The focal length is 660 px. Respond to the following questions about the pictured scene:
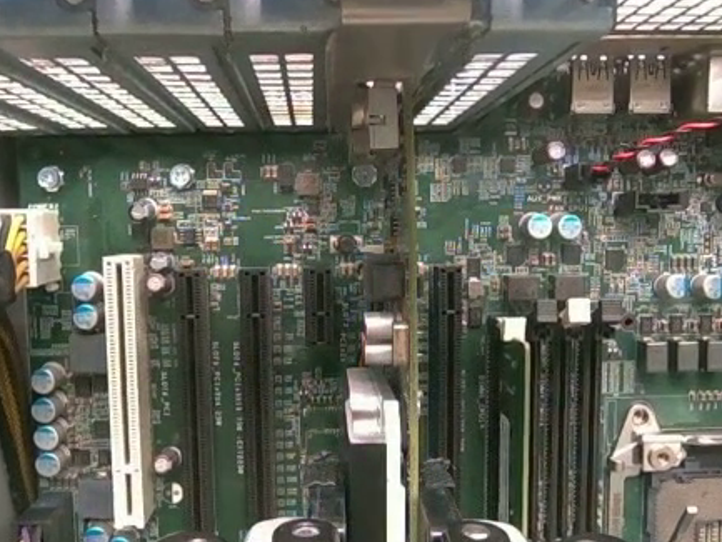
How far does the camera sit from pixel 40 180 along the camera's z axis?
0.205m

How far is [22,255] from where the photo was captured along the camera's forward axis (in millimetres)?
181

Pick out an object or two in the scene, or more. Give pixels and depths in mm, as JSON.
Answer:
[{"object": "gpu", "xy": [374, 451], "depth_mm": 134}]

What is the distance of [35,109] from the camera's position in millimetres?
162

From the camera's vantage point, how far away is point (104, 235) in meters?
0.208

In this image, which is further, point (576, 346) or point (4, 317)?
point (576, 346)

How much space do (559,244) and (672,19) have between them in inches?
2.97

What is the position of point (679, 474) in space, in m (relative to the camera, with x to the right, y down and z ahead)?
(0.109, 0.069, 0.225)

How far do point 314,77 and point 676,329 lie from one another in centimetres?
15.6

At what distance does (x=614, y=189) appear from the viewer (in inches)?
8.60

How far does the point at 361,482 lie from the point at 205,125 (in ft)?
0.379

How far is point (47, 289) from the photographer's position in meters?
0.206

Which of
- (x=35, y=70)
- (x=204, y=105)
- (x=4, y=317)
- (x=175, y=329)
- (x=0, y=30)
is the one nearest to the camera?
(x=0, y=30)

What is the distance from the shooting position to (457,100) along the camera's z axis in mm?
165

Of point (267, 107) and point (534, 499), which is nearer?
point (267, 107)

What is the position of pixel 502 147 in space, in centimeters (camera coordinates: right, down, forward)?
(4.6, -4.0, 21.6)

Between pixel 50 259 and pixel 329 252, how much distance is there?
3.40 inches

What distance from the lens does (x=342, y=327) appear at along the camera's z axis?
216 mm
